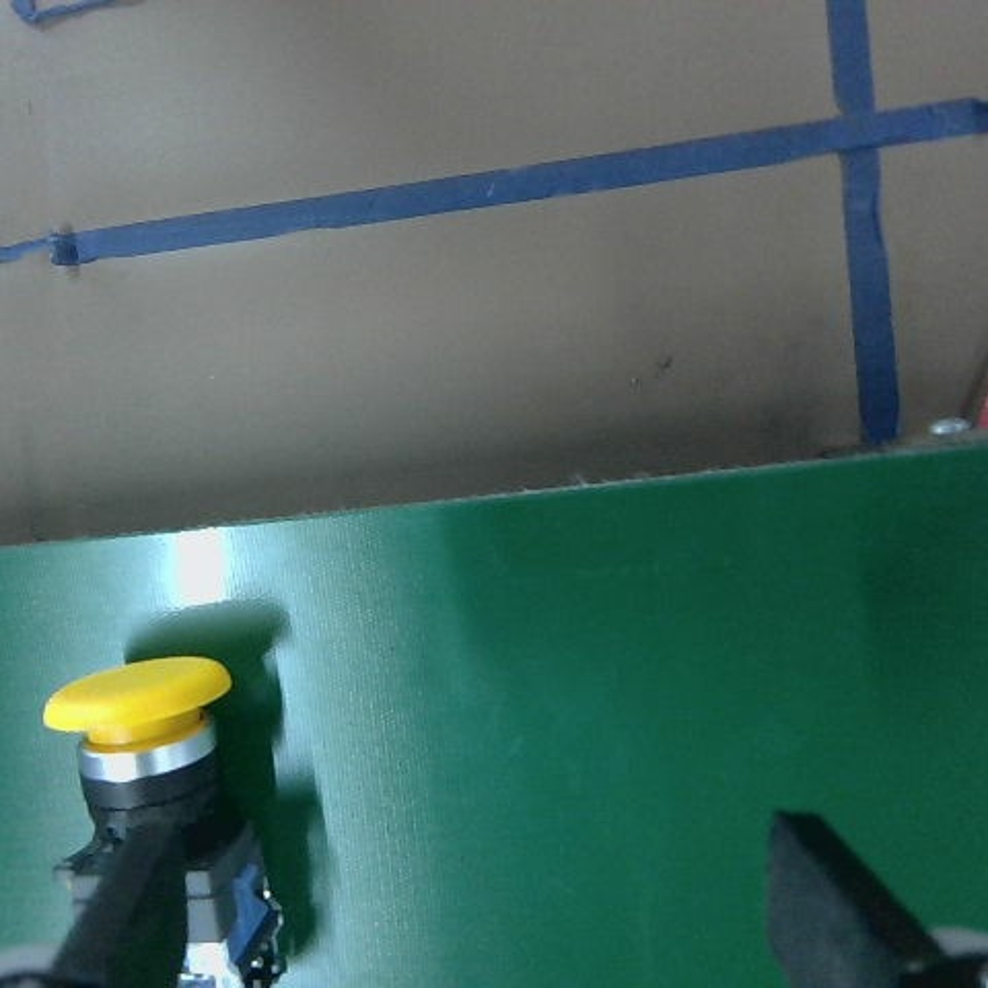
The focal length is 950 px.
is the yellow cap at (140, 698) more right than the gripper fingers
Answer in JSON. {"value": false}
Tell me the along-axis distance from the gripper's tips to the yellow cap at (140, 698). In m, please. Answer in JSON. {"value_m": 0.047}
